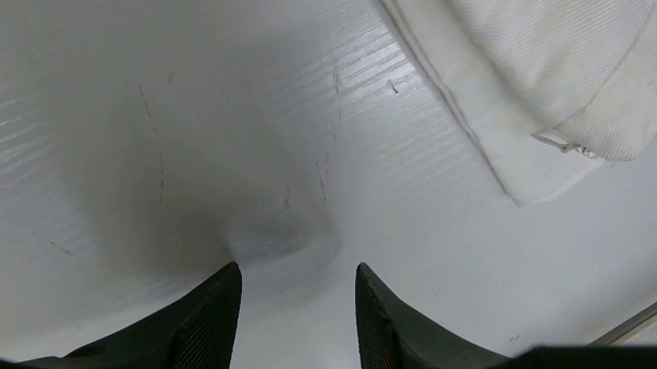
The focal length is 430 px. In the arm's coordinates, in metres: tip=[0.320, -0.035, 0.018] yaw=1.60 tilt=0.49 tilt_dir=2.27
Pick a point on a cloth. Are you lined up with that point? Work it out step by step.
Cloth: pixel (536, 46)
Where the gripper would land: (285, 253)
Gap right in the image ≈ 0.069 m
Gap up in the image ≈ 0.072 m
Image right, in the arm's axes = (cos(yaw), sin(yaw)) = (cos(1.60), sin(1.60)) = (-0.029, 1.000)
Image up, in the arm's axes = (-sin(yaw), cos(yaw)) = (-1.000, -0.029)
Move = gap right * image right + gap up * image up = 0.069 * (-0.029, 1.000) + 0.072 * (-1.000, -0.029) = (-0.074, 0.067) m
New position = tip + move = (0.320, -0.035) + (-0.074, 0.067) = (0.246, 0.032) m
Length of the move = sqrt((-0.074)^2 + 0.067^2) = 0.100 m
Lined up (within 0.02 m)? 0.100 >= 0.02, so no
